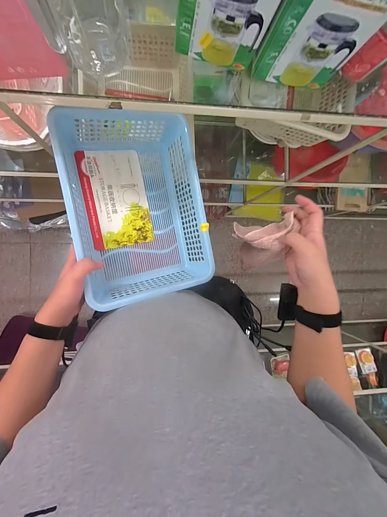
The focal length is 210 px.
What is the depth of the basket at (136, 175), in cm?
44.4
